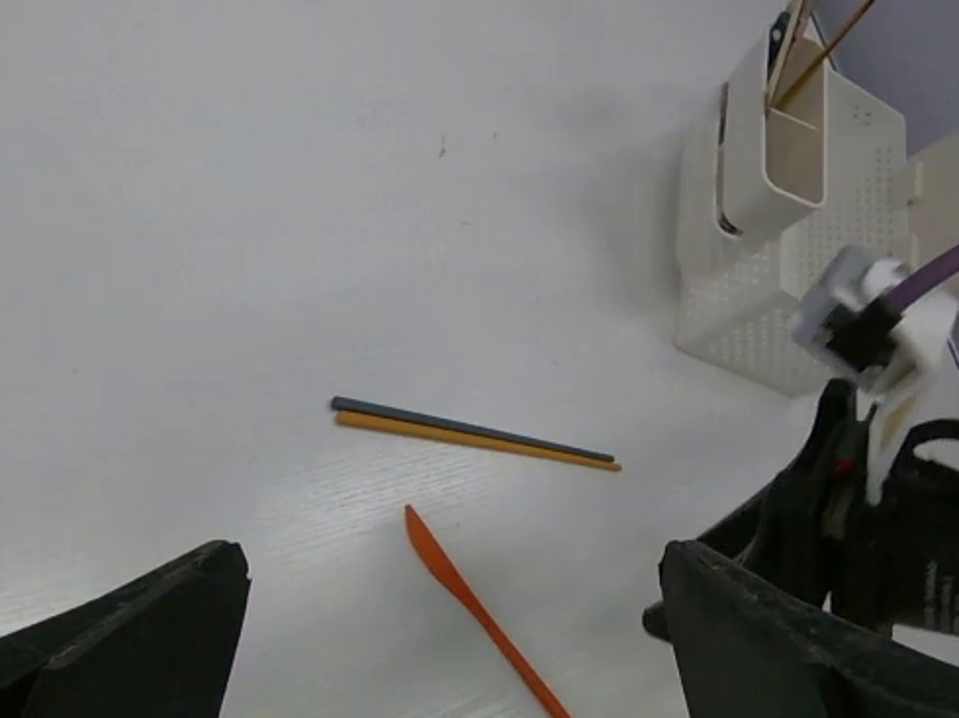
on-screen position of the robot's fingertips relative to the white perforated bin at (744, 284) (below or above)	below
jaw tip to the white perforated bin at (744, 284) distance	405 mm
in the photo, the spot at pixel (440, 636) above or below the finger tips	below
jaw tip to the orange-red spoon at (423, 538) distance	282 mm
